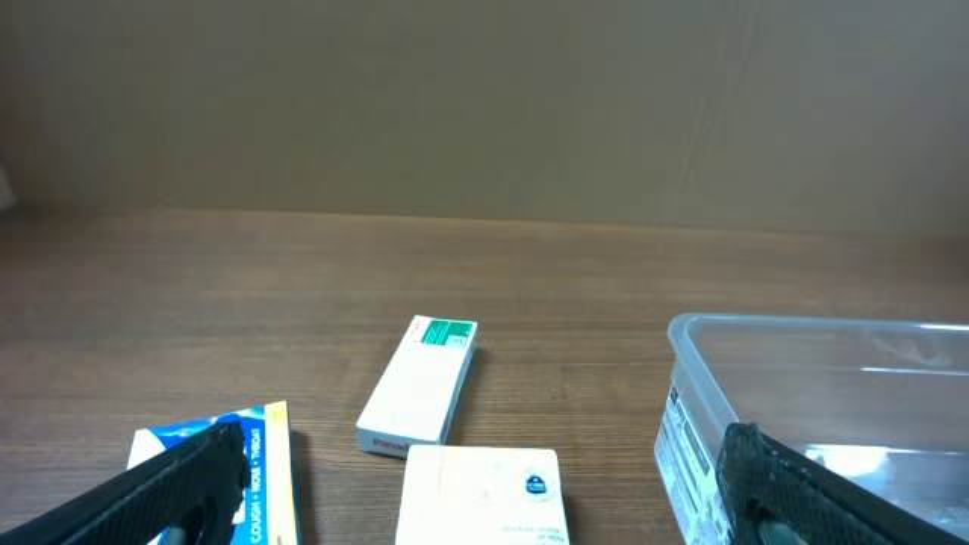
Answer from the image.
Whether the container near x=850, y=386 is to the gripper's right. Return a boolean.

True

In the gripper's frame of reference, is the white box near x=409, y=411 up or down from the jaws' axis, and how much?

Down: 5.3 inches

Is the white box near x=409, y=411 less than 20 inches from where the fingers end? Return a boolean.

True

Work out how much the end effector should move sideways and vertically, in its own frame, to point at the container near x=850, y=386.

Right: 8.8 inches / down: 4.7 inches

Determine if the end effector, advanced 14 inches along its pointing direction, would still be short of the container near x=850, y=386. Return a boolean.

False

